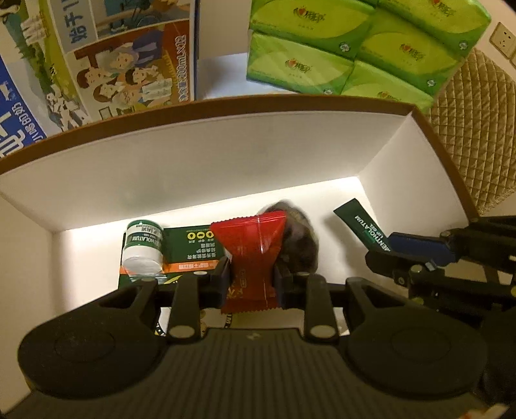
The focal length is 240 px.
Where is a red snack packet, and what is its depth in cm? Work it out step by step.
Pixel: (253, 239)
Edge pixels: (247, 217), (259, 310)
Size in pixels = √((259 − 247)² + (310 − 217)²) = 94 px
Physical size ≈ 5.9 cm
Distance from the camera = focal length × physical size / size in pixels = 240 × 5.9 / 94 = 15.1 cm
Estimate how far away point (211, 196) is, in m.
0.205
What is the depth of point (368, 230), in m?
0.158
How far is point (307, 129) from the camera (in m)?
0.156
